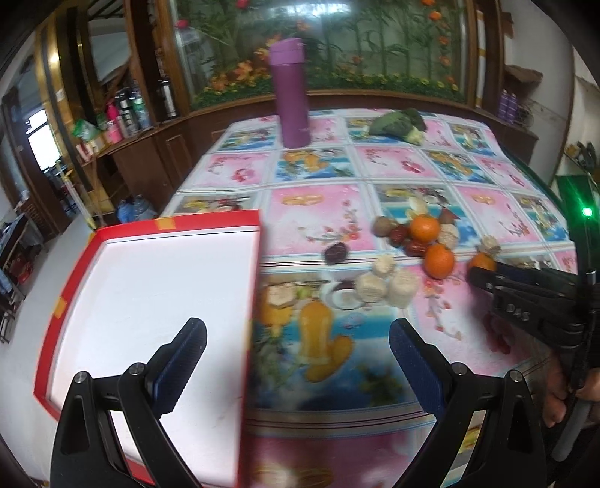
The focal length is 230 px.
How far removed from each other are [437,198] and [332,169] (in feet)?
0.56

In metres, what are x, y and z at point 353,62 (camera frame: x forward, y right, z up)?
(0.939, 0.315, 1.075)

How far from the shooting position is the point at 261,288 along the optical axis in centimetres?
21.7

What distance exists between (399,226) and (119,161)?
1.72 metres

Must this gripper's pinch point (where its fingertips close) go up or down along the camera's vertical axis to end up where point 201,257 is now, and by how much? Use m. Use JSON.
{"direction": "up", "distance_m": 0.031}

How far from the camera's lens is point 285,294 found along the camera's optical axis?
21.0 cm

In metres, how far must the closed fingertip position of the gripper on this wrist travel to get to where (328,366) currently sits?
0.06

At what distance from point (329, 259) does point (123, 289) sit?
0.23 meters

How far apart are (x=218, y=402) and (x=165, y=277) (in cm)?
14.4

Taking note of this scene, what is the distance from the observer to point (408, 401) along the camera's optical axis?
0.433 ft

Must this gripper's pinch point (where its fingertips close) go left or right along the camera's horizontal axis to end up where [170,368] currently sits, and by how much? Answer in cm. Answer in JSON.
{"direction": "left", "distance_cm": 4.7}

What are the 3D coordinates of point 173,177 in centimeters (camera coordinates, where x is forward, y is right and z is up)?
(130.6, -82.1, 50.5)

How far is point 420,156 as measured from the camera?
0.37m

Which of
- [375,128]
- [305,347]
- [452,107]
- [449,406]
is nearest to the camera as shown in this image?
[449,406]

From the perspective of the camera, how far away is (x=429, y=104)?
0.96m

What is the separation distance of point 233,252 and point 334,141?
0.33 metres

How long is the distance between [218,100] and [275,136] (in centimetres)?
97.7

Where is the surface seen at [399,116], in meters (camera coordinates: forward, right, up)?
(0.403, 0.221, 0.299)

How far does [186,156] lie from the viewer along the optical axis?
4.201 feet

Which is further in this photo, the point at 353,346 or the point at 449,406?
the point at 353,346

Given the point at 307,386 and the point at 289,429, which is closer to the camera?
the point at 289,429

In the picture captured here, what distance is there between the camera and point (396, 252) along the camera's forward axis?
22.8 cm

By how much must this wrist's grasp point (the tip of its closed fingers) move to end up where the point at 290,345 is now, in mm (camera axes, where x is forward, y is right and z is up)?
(46, -6, -39)

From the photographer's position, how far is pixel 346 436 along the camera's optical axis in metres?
0.12

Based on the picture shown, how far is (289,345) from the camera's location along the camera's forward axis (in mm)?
177

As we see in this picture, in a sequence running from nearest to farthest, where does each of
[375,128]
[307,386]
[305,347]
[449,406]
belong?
[449,406] < [307,386] < [305,347] < [375,128]

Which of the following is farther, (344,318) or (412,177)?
(412,177)
